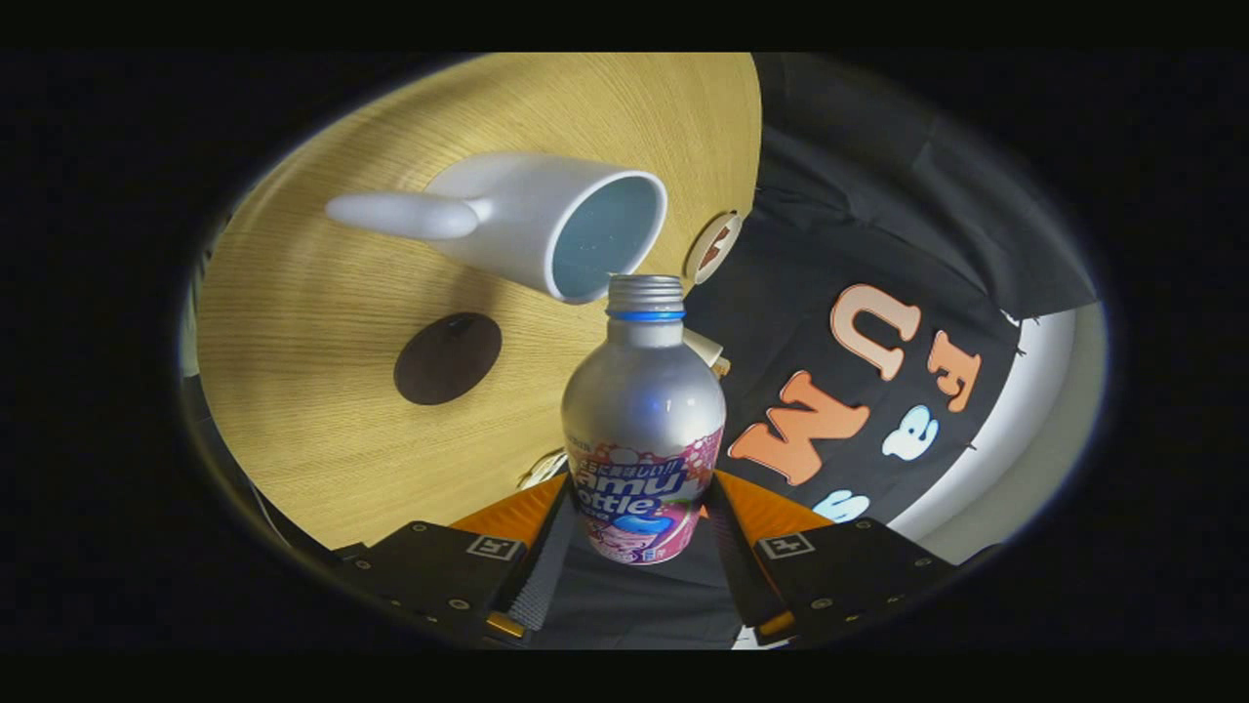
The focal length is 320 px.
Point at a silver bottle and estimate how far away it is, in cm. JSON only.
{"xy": [644, 396], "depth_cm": 10.2}
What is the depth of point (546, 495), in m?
0.118
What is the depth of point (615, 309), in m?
0.109
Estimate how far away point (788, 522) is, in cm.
8.6
